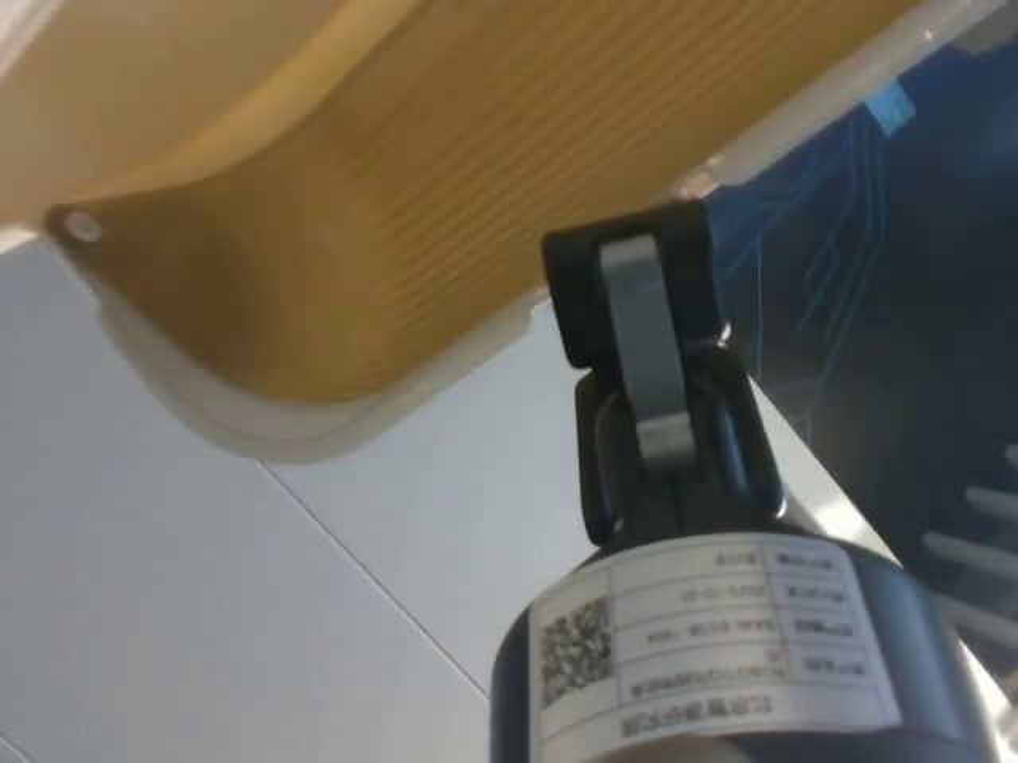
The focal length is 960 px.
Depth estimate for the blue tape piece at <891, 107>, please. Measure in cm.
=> 257.9 cm
